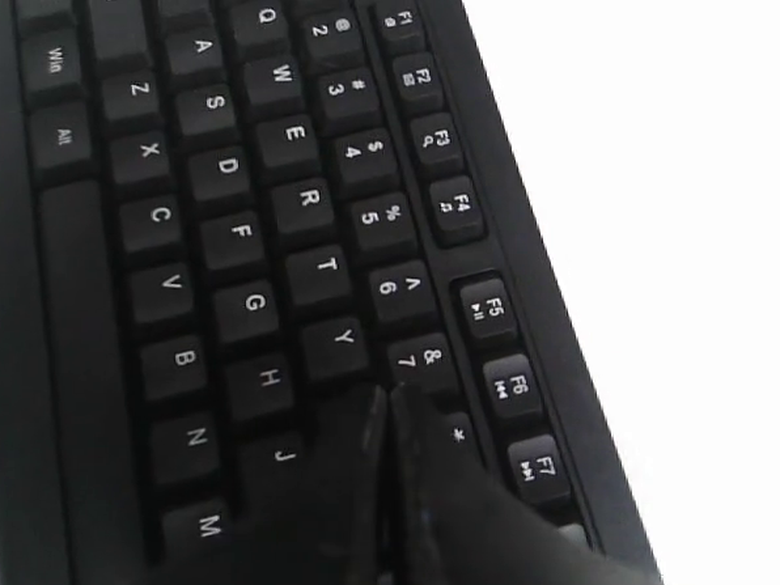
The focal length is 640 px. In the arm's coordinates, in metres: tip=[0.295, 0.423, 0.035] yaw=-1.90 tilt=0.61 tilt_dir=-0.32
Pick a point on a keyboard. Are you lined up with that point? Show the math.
Keyboard: at (251, 206)
Where the gripper would land, going straight down: (384, 464)
Error right in the image: about -0.034 m
Error up in the image: about 0.061 m
Image right, in the arm's axes = (cos(yaw), sin(yaw)) = (cos(-1.90), sin(-1.90)) = (-0.323, -0.946)
Image up, in the arm's axes = (-sin(yaw), cos(yaw)) = (0.946, -0.323)
Move = error right * image right + error up * image up = -0.034 * (-0.323, -0.946) + 0.061 * (0.946, -0.323) = (0.069, 0.012) m
New position = tip + move = (0.295, 0.423) + (0.069, 0.012) = (0.364, 0.435) m
Distance to move = sqrt(0.069^2 + 0.012^2) = 0.070 m
Lined up (within 0.02 m)? 0.070 >= 0.02, so no
